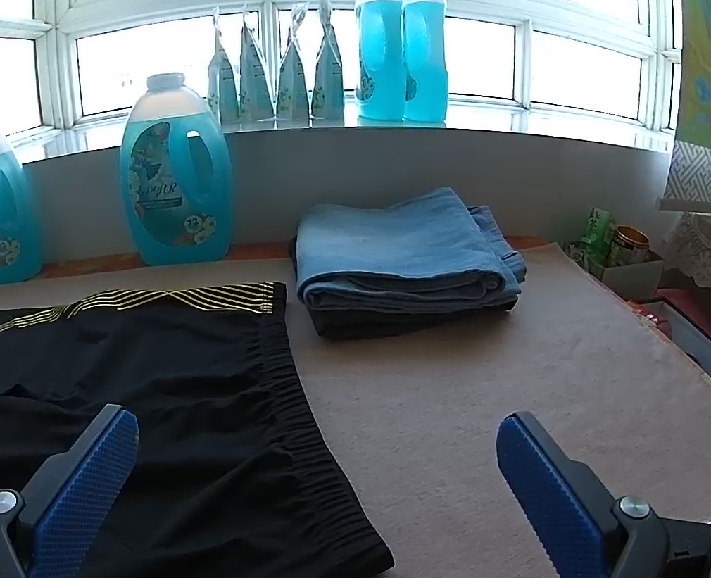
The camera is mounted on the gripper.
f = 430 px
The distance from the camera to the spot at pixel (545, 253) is 67.3 cm.
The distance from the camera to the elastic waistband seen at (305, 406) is 32.4 cm.
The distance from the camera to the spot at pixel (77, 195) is 59.0 cm.
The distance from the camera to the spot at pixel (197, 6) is 107.4 cm.
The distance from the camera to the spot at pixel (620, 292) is 67.0 cm.
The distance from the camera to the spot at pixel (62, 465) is 7.4 cm.
